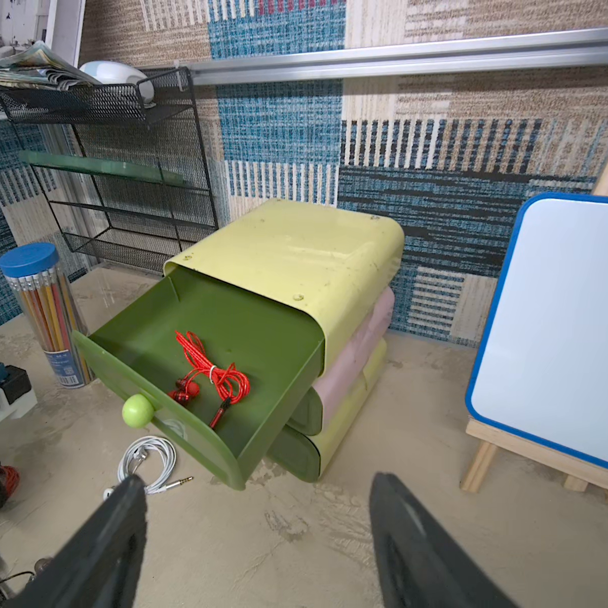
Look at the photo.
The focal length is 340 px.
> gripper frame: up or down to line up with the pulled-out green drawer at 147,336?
down
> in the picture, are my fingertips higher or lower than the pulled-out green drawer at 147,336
lower
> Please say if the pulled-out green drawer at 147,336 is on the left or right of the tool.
left
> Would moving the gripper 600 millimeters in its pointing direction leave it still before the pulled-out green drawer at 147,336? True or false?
false
